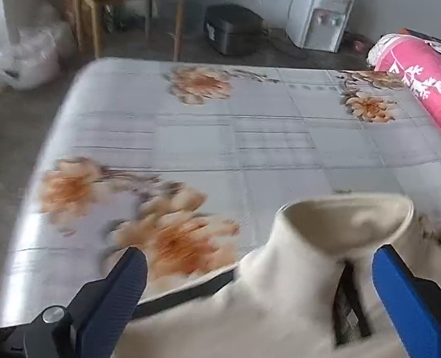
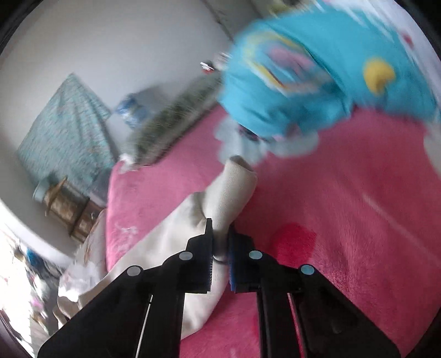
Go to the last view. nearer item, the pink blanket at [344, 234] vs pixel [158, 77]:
the pink blanket at [344, 234]
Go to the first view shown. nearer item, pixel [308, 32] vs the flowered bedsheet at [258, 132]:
the flowered bedsheet at [258, 132]
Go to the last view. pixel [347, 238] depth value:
10.6 centimeters
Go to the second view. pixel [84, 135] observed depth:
135.4 centimeters
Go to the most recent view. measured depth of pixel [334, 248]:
10.8 centimeters
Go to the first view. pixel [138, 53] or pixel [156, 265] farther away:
pixel [138, 53]
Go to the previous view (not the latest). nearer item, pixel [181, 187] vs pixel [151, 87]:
pixel [181, 187]
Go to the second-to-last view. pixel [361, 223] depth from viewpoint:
25.5 centimeters
